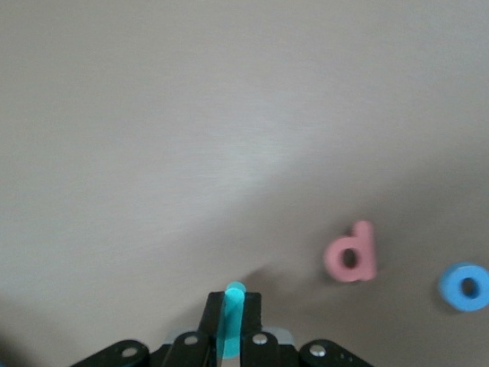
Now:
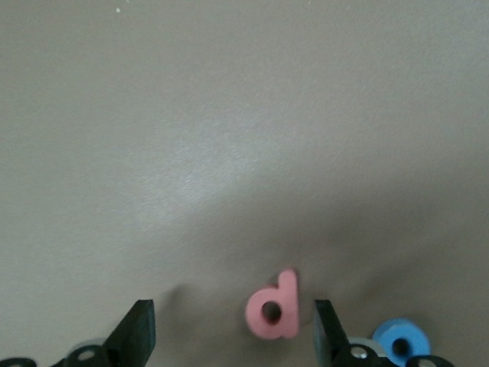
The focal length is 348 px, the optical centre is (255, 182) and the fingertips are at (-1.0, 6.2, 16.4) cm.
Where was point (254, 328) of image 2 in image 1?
[334, 273]
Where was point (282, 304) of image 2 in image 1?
[359, 250]
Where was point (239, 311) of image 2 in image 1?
[319, 258]
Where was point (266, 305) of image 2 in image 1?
[344, 252]
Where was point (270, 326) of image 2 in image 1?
[348, 270]
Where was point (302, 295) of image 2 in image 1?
[377, 242]
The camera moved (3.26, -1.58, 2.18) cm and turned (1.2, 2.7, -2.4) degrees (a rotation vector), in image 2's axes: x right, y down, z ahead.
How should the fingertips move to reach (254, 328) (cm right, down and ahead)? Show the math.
In image 1: (334, 273)
Lens distortion: small
Corrected for the turn = (334, 273) rotated by (-1.2, -2.7, 2.4) degrees = (313, 283)
Parallax in x = 313 - 254 = 59 px
Pixels from centre = 313 - 255 = 58 px
Depth = (focal length × move right - pixels from centre × move ahead) / parallax = (348 × 3.26 - 58 × 2.18) / 59 = (1134.48 - 126.44) / 59 = 1008.04 / 59 = 17.1 cm
Right of the camera = (x - centre x) × depth / focal length = (254 - 255) × 17.1 / 348 = 0.0 cm
Down from the camera = (y - centre y) × depth / focal length = (328 - 182) × 17.1 / 348 = 7.2 cm
Offset = (right, down, depth) - fingertips = (0.0, 7.2, 17.1) - (-1.0, 6.2, 16.4) = (1.0, 1.0, 0.7) cm
Is that point where the fingertips would close? yes
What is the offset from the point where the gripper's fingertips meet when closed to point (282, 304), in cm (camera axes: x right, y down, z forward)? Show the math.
In image 1: (359, 250)
Lens distortion: small
Corrected for the turn = (359, 250) rotated by (-1.2, -2.7, 2.4) degrees = (339, 261)
Parallax in x = 339 - 282 = 57 px
Pixels from centre = 339 - 255 = 84 px
Depth = (focal length × move right - pixels from centre × move ahead) / parallax = (348 × 3.26 - 84 × 2.18) / 57 = (1134.48 - 183.12) / 57 = 951.36 / 57 = 16.7 cm
Right of the camera = (x - centre x) × depth / focal length = (282 - 255) × 16.7 / 348 = 1.3 cm
Down from the camera = (y - centre y) × depth / focal length = (304 - 182) × 16.7 / 348 = 5.9 cm
Offset = (right, down, depth) - fingertips = (1.3, 5.9, 16.7) - (-1.0, 6.2, 16.4) = (2.3, -0.3, 0.3) cm
Is that point where the fingertips would close? maybe
